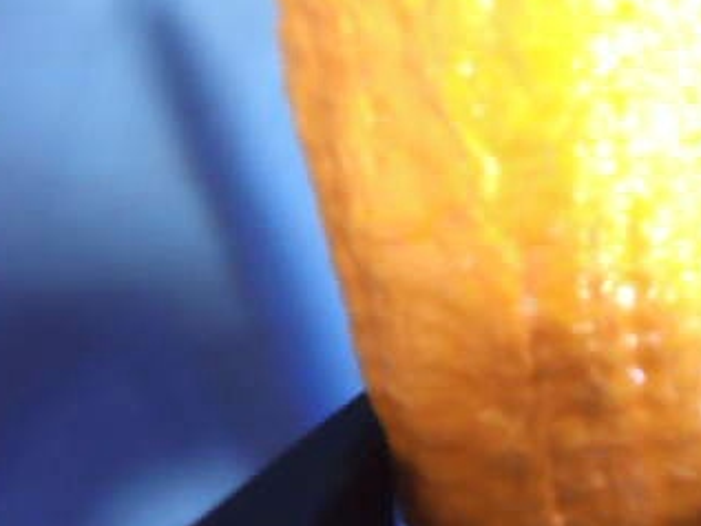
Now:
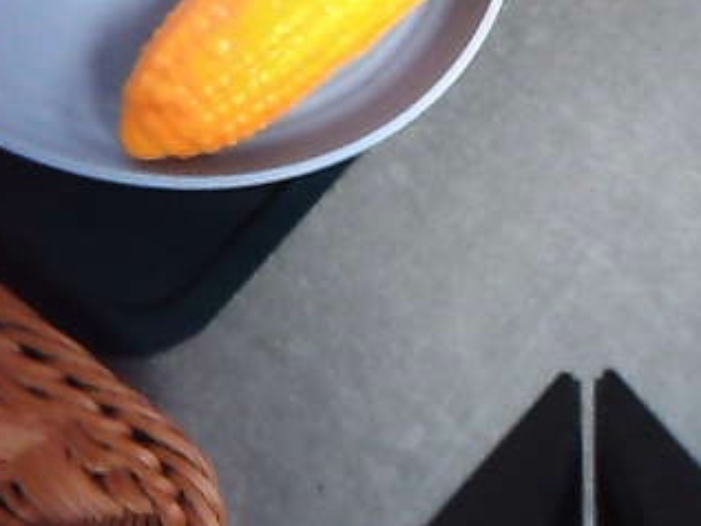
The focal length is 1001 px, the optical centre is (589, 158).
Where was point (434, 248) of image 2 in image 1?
hidden
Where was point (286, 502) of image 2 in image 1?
out of view
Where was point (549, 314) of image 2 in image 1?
hidden
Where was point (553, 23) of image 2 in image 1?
hidden
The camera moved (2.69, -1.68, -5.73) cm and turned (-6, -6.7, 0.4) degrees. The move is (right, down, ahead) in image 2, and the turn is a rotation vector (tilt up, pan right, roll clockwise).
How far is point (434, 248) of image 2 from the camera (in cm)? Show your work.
Match in image 1: hidden, so can't triangulate
Depth ~ 33.2 cm
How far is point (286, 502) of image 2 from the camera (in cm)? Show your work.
Match in image 1: out of view, so can't triangulate
Depth ~ 30.2 cm
